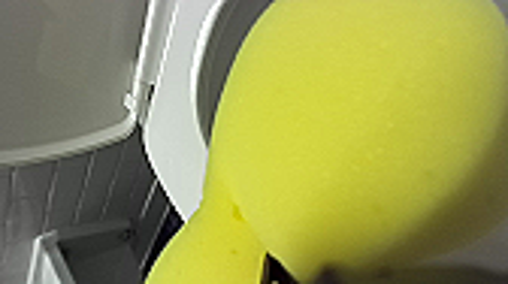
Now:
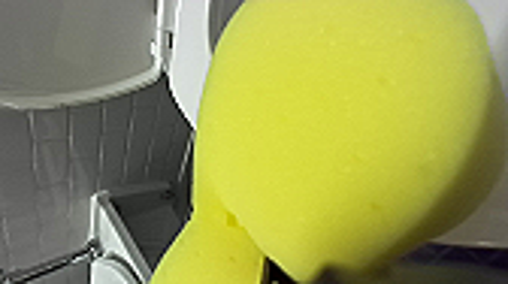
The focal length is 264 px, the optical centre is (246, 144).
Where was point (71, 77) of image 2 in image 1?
[20, 130]
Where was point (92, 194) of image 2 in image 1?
[35, 237]
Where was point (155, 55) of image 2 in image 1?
[130, 109]
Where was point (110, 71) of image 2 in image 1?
[73, 123]
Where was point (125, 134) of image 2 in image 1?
[84, 169]
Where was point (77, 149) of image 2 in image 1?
[22, 187]
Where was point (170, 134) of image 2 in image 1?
[137, 169]
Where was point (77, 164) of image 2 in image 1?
[20, 203]
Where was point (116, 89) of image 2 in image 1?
[78, 144]
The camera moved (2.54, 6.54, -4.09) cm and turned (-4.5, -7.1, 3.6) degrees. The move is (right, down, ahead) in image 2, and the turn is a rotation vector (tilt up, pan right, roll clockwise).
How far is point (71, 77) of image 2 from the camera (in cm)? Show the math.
In image 1: (20, 130)
Lens distortion: small
Without the rotation = (20, 130) rotated by (4.5, 7.1, -3.6) degrees = (70, 123)
Parallax in y = 123 - 77 = 46 px
Pixels from centre = 123 - 144 = -21 px
Depth = (focal length × move down - pixels from centre × move ahead) / parallax = (264 × 6.54 - (-21) × (-4.09)) / 46 = (1726.56 - 85.89) / 46 = 1640.67 / 46 = 35.7 cm
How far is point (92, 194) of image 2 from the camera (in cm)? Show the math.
In image 1: (35, 237)
Lens distortion: small
Without the rotation = (35, 237) rotated by (4.5, 7.1, -3.6) degrees = (93, 218)
Parallax in y = 218 - 194 = 24 px
Pixels from centre = 218 - 144 = 74 px
Depth = (focal length × move down - pixels from centre × move ahead) / parallax = (264 × 6.54 - 74 × (-4.09)) / 24 = (1726.56 - (-302.66)) / 24 = 2029.22 / 24 = 84.6 cm
